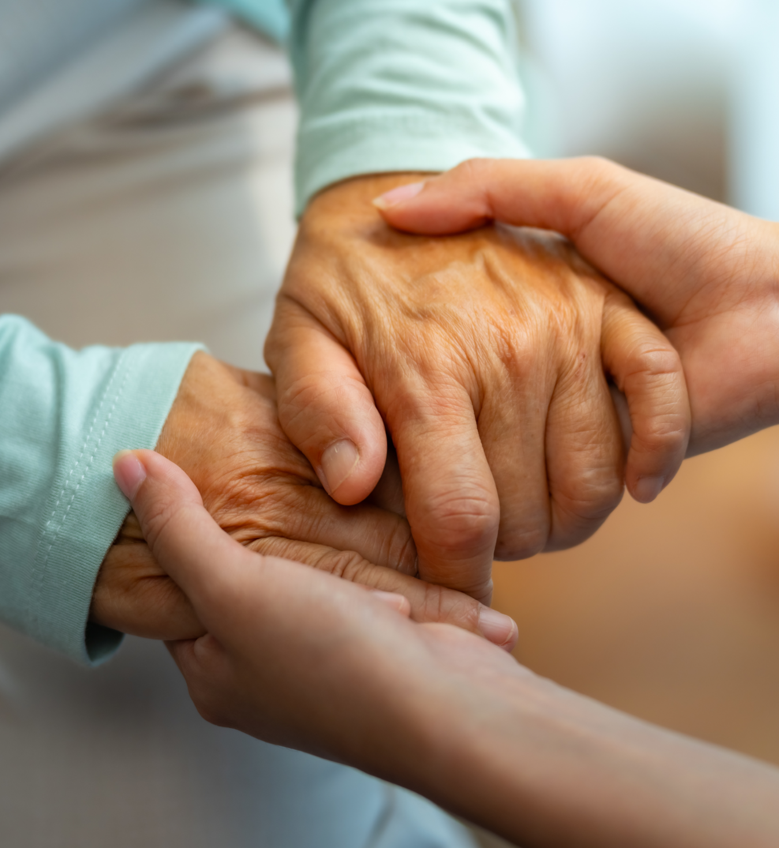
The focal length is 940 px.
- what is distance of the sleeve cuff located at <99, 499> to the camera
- 9.7 inches
